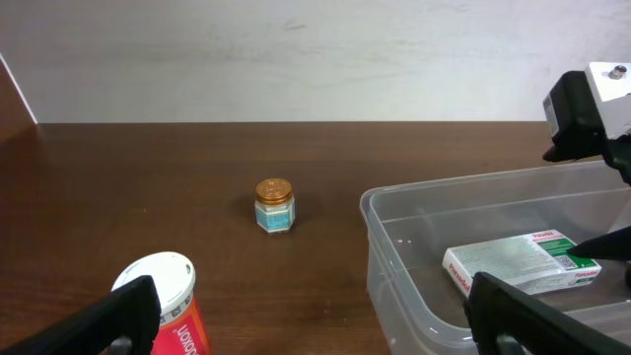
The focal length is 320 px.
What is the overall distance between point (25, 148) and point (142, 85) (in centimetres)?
21.6

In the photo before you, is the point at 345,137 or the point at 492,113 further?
the point at 492,113

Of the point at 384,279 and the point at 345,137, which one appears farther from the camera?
the point at 345,137

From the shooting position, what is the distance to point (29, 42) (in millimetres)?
546

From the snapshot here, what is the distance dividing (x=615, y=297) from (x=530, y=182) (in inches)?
4.74

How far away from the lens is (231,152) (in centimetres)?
51.9

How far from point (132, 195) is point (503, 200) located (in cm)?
44.3

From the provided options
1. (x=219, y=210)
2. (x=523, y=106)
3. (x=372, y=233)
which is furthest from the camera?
(x=523, y=106)

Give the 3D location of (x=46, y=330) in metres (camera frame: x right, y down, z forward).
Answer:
(-0.054, 0.031, 0.064)

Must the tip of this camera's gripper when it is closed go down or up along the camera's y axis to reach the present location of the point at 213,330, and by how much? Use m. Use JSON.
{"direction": "down", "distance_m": 0.091}

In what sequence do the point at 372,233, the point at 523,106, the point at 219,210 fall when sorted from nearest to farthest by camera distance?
1. the point at 372,233
2. the point at 219,210
3. the point at 523,106

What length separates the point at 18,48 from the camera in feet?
1.807

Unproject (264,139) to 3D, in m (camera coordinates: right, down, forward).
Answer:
(-0.089, -0.067, 0.556)

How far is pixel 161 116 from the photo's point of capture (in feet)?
2.016

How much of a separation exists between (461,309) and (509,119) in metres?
0.477

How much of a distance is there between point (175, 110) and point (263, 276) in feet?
1.418

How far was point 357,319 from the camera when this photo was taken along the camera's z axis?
0.270 meters

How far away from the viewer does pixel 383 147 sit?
533mm

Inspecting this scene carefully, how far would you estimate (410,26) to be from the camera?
52.8cm

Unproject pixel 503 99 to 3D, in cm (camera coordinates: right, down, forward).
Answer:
(35.0, -14.8, 59.4)

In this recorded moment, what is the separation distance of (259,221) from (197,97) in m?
0.346

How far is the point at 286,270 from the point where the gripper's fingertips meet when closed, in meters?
0.229

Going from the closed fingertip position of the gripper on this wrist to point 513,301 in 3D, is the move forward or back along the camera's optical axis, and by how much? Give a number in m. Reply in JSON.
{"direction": "back", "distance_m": 0.020}

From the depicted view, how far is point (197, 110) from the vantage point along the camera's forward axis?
608 millimetres

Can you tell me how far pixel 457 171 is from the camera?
47.0cm

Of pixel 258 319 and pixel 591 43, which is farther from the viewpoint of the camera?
pixel 591 43

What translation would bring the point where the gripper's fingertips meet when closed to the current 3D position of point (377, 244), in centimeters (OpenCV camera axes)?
(4.3, 1.2, 12.6)
